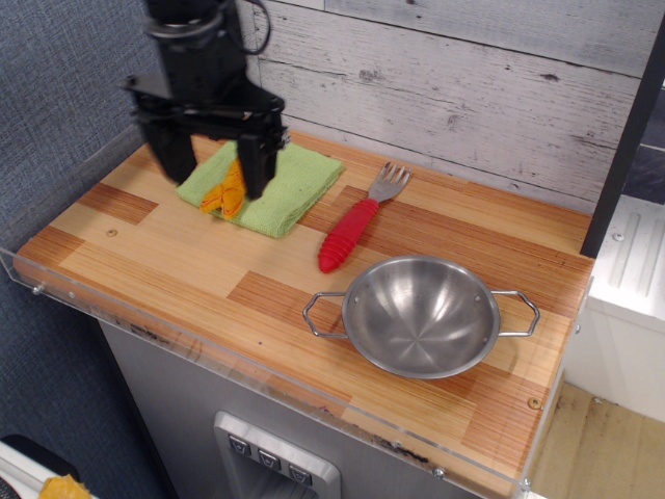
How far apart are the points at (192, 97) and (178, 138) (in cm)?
5.3
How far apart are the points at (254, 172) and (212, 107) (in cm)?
4.5
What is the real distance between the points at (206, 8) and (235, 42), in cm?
3.7
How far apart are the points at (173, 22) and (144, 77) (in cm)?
6.7
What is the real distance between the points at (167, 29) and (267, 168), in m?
0.106
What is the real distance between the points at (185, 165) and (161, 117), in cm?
4.2
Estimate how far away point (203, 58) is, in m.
0.336
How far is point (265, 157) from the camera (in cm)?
37.2
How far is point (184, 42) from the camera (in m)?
0.323
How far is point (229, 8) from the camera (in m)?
0.349
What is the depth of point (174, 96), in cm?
36.1
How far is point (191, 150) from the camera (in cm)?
42.0
